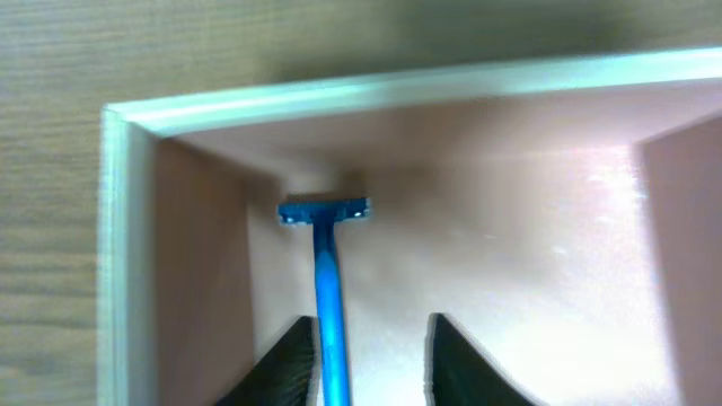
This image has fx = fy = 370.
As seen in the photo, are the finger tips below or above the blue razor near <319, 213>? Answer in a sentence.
In the photo, the finger tips are below the blue razor near <319, 213>.

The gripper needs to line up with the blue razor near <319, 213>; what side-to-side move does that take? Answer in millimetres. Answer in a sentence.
The left/right displacement of the blue razor near <319, 213> relative to the tool tip is 20 millimetres left.

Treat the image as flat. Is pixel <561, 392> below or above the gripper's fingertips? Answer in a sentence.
In the image, pixel <561, 392> is below the gripper's fingertips.

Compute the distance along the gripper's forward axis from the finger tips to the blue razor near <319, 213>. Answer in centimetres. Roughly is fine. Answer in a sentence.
The gripper's remaining advance to be level with the blue razor near <319, 213> is 8 centimetres.

